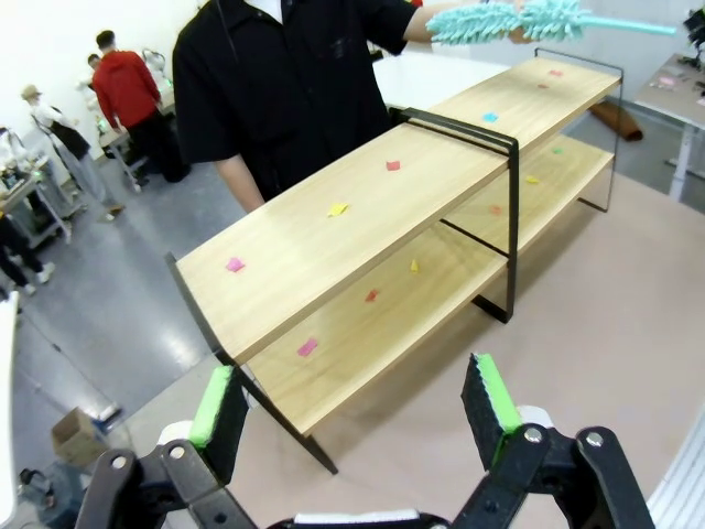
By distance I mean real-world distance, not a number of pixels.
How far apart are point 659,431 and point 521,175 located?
0.531 meters

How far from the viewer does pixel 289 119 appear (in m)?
0.717

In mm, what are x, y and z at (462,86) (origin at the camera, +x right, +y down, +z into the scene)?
(449, -751, 1477)

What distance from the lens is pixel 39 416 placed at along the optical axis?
189.9 cm

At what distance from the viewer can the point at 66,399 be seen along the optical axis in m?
1.936

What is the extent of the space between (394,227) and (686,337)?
60.8 cm

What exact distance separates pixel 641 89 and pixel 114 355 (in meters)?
3.188

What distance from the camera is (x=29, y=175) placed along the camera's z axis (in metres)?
2.896

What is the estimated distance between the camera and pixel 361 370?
0.512 m

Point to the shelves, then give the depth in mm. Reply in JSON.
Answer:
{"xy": [364, 211], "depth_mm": 447}

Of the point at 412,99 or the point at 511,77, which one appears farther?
the point at 412,99

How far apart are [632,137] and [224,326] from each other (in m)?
2.967

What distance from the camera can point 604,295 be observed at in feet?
2.173

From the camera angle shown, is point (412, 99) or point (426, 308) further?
point (412, 99)

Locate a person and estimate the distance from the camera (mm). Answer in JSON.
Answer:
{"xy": [286, 88], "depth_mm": 685}

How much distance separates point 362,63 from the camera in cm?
74.3

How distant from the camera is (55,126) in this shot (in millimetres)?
2564

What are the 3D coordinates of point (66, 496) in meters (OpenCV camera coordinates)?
(-1.101, 0.871, 1.075)

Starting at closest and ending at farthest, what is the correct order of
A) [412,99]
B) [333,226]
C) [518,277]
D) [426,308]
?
[333,226] < [426,308] < [518,277] < [412,99]
